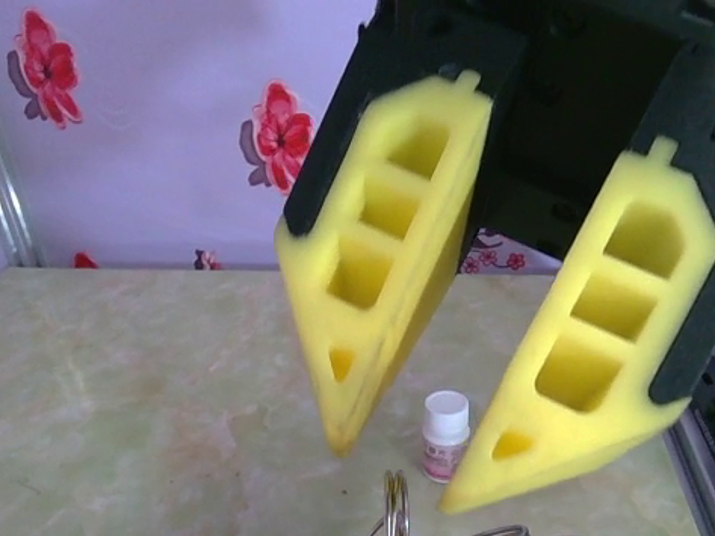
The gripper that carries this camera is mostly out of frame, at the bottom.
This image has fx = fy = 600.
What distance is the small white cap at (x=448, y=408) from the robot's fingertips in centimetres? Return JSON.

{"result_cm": 24.9}

